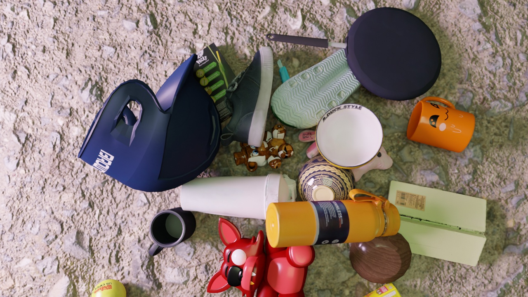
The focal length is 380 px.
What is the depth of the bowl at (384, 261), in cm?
72.2
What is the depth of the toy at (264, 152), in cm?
75.8
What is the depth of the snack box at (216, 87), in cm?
79.6
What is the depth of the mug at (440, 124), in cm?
73.3
